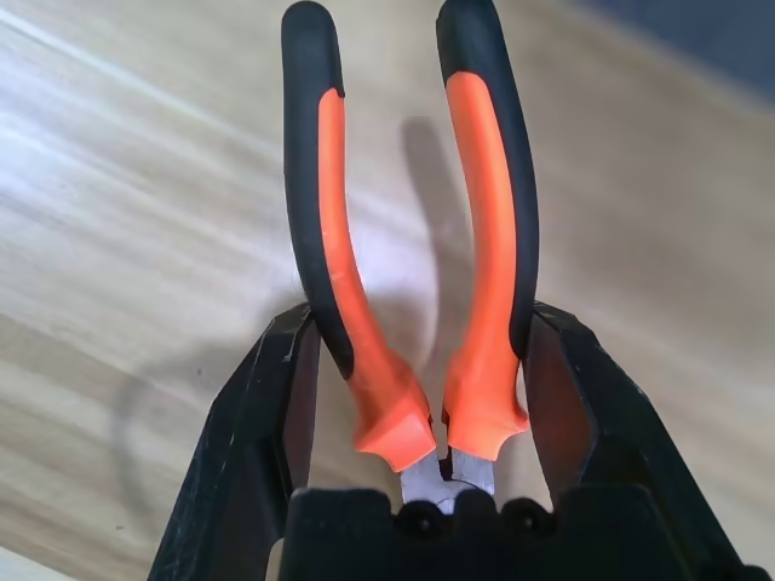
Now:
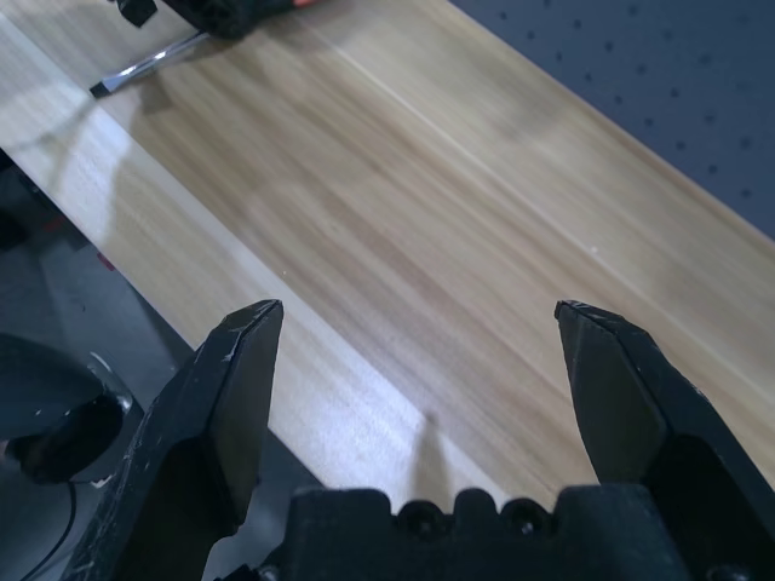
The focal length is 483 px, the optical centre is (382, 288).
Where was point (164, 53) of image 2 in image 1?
out of view
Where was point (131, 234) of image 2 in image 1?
out of view
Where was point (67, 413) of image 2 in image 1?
out of view
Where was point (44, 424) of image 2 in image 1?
out of view
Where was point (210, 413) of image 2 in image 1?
on the gripper
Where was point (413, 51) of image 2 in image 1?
out of view
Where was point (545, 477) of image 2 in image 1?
out of view
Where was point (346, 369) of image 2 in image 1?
out of view
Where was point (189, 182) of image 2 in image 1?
out of view
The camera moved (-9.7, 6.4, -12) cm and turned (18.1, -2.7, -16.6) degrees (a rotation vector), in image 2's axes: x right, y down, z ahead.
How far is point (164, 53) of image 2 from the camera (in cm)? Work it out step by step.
Same point in image 1: out of view, so can't triangulate
Depth ≈ 28.9 cm
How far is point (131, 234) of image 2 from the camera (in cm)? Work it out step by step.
Same point in image 1: out of view, so can't triangulate
Depth ≈ 23.5 cm
